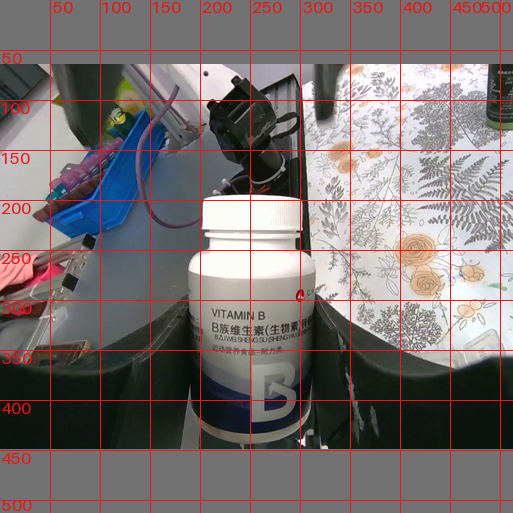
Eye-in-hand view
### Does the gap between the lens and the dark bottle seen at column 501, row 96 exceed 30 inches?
No

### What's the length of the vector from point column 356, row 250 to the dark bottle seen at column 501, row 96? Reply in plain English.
From point column 356, row 250 to the dark bottle seen at column 501, row 96 it is 8.6 inches.

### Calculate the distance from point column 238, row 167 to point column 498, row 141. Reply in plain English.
The vector from point column 238, row 167 to point column 498, row 141 has a length of 15.4 inches.

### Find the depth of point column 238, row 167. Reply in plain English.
The distance between the lens and point column 238, row 167 is 23.2 inches.

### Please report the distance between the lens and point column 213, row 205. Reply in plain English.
The distance from the camera to point column 213, row 205 is 4.3 inches.

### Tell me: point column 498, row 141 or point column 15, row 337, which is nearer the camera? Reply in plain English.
Of point column 498, row 141 and point column 15, row 337, the camera is closer to point column 498, row 141.

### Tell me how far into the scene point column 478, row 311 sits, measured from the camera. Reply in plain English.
Looking through the camera, point column 478, row 311 is about 10.6 inches away.

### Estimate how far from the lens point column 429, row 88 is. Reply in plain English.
Looking through the camera, point column 429, row 88 is about 17.9 inches away.

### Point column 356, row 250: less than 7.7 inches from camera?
No

